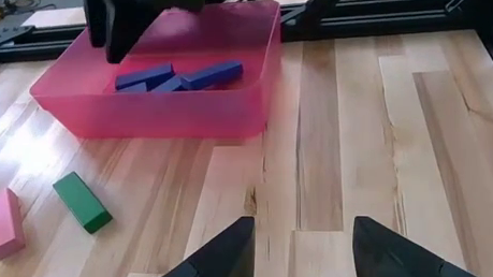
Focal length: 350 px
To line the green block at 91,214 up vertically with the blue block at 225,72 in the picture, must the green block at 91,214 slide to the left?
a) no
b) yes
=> a
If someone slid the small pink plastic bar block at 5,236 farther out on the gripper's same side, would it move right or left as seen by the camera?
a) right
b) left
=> b
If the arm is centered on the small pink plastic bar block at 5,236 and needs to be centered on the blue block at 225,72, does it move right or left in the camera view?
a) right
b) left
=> a
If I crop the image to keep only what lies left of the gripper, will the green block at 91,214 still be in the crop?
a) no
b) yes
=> b
